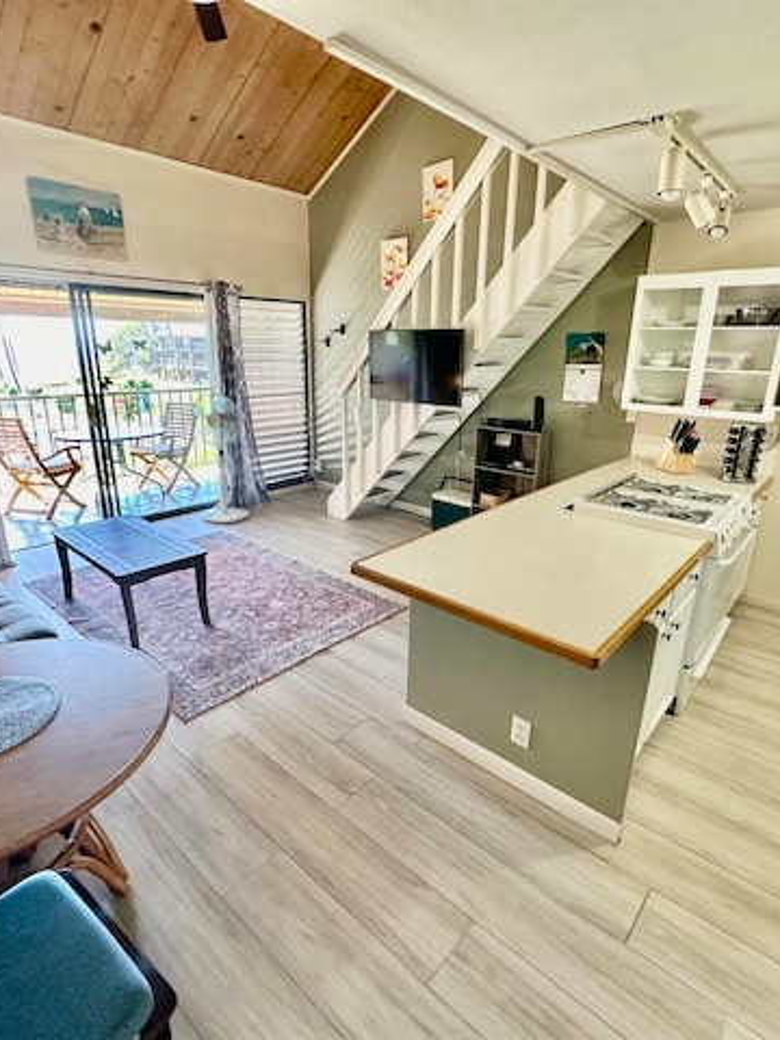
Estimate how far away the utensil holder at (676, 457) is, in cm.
299.4
